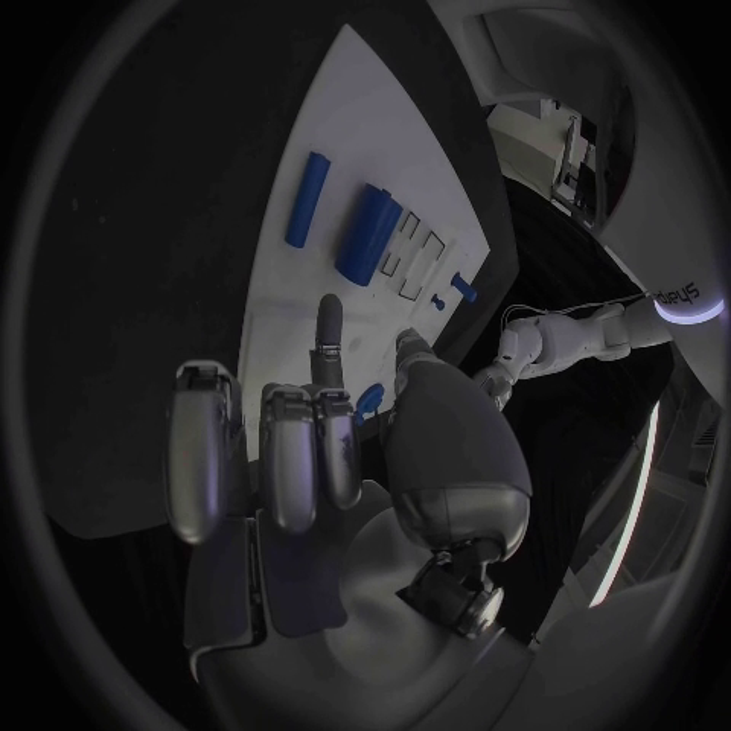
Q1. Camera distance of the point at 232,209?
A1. 0.100 metres

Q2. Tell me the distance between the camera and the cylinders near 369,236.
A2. 0.140 metres

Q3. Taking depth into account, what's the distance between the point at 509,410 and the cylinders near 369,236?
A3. 0.892 metres

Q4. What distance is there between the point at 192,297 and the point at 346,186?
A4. 0.131 metres

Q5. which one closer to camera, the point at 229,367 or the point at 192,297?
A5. the point at 192,297

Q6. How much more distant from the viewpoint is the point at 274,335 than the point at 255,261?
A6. 0.048 metres

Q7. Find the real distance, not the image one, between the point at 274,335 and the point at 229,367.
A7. 0.049 metres

